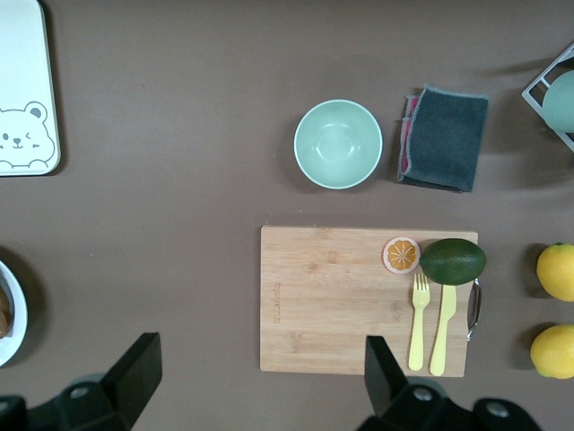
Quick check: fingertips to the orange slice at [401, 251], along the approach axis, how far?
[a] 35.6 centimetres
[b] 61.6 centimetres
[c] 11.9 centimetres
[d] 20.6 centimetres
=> [a] 35.6 centimetres
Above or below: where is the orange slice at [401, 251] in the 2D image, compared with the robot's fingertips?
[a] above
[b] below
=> [a] above
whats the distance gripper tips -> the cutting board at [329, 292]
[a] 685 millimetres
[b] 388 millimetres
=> [b] 388 millimetres
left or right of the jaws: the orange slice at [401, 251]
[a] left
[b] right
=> [b] right
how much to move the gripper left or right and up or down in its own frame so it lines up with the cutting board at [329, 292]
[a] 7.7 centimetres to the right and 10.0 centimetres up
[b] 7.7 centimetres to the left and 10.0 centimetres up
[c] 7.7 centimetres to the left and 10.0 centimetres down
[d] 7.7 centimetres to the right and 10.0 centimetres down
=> [d] 7.7 centimetres to the right and 10.0 centimetres down
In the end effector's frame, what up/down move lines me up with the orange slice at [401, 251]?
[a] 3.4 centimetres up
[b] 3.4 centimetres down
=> [b] 3.4 centimetres down
